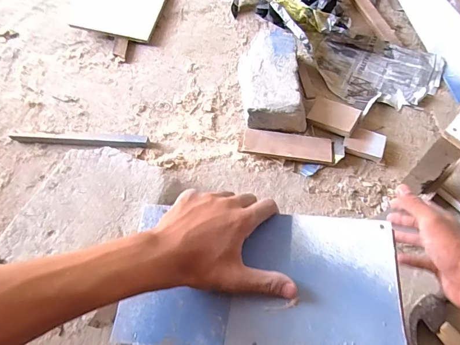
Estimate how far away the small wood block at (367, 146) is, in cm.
68.3
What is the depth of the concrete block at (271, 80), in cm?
70.5
